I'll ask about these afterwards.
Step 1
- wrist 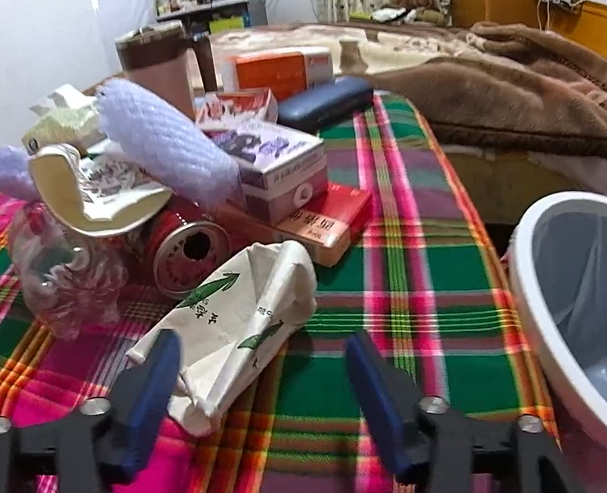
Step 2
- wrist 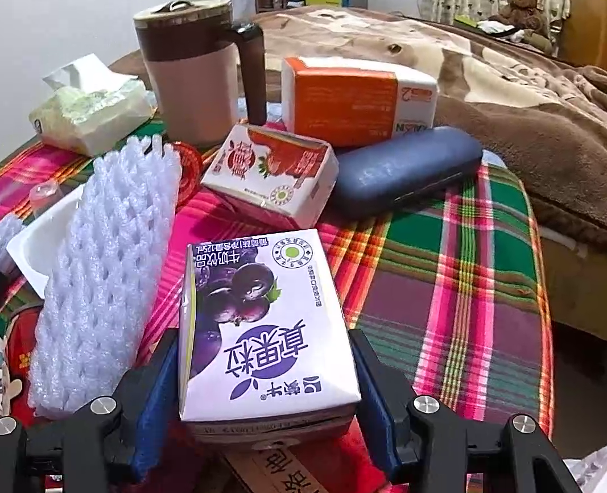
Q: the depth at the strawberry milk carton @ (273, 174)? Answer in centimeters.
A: 20.1 cm.
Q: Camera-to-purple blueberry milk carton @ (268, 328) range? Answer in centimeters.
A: 10.1 cm.
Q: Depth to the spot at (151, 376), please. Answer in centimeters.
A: 8.3 cm.
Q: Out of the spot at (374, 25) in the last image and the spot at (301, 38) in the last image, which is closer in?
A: The spot at (301, 38) in the last image.
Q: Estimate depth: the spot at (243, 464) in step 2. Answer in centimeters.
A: 10.6 cm.
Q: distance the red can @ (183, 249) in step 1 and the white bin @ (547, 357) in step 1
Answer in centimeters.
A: 19.7 cm.
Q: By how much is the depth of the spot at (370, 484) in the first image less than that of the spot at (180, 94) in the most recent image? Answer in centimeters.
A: 15.4 cm.
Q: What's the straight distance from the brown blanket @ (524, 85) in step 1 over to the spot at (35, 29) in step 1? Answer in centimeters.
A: 186.8 cm.
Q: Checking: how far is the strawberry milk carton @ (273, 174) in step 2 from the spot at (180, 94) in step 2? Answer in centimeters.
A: 13.6 cm.
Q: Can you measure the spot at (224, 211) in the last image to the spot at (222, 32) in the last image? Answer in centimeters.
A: 14.4 cm.
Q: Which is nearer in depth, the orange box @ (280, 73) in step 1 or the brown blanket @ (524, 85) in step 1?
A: The orange box.
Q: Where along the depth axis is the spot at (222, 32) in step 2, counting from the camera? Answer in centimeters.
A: 23.1 cm.
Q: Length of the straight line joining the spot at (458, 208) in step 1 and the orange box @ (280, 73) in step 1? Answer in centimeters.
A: 26.7 cm.
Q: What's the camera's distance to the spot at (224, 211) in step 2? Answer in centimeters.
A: 23.6 cm.
